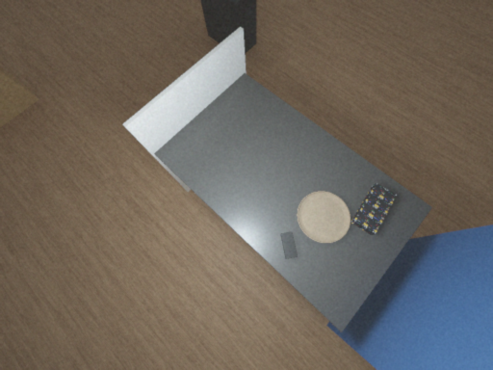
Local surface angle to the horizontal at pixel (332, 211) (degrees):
0°
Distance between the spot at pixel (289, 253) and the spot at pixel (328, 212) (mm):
274 millimeters
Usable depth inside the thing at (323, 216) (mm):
15 millimeters
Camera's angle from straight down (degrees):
19°
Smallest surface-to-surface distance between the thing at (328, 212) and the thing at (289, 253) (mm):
43 millimeters
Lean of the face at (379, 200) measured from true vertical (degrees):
90°
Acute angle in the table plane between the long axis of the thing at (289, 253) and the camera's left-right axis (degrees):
81°
